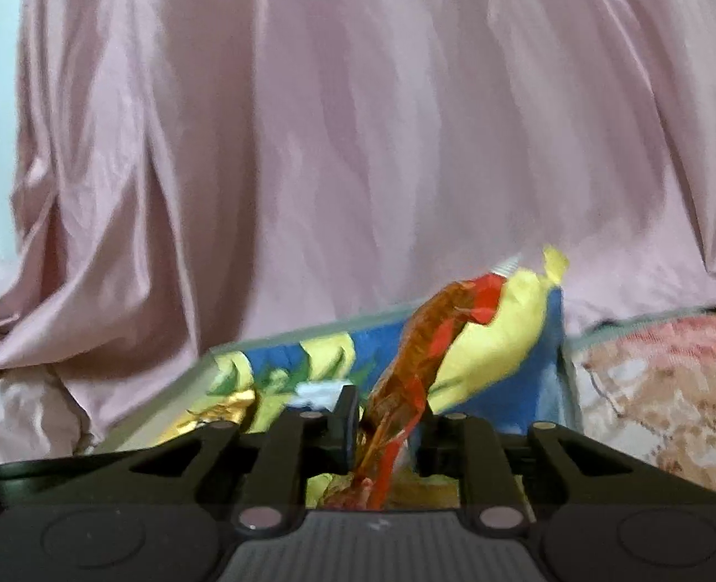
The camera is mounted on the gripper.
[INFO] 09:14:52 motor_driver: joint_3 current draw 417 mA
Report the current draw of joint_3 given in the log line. The current draw of joint_3 is 417 mA.
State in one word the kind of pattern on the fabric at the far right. Floral
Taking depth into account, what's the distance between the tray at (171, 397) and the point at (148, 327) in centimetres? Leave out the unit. 12.5
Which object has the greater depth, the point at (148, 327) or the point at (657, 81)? point at (148, 327)
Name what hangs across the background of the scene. A draped pink fabric
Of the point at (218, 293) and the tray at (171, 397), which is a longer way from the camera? point at (218, 293)
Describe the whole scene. A black gripper at the bottom of the view is around a shiny reddish-brown and red wrapper, with a yellow package beside it. Behind them is an open box or bin with a blue, yellow and green interior and a few other items in it. Pink fabric hangs across the background, and a patterned cloth is visible on the right.
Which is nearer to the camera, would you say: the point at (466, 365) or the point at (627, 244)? point at (466, 365)
